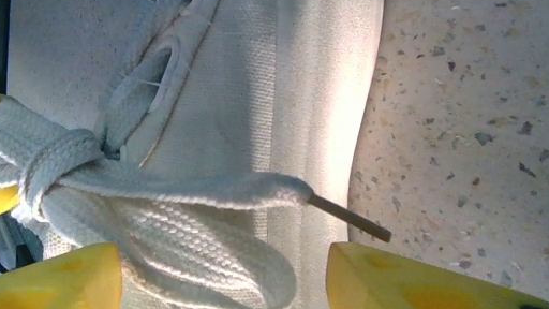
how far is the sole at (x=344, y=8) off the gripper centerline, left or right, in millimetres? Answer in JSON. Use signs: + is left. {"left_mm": -34}
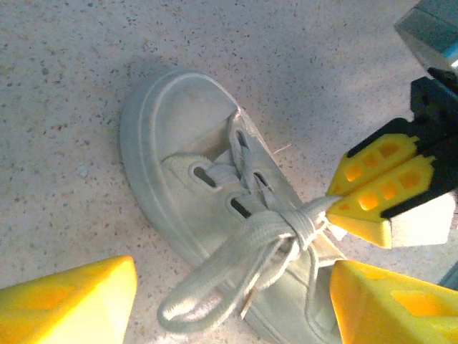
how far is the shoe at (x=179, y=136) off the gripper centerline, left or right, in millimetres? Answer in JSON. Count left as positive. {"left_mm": 34}
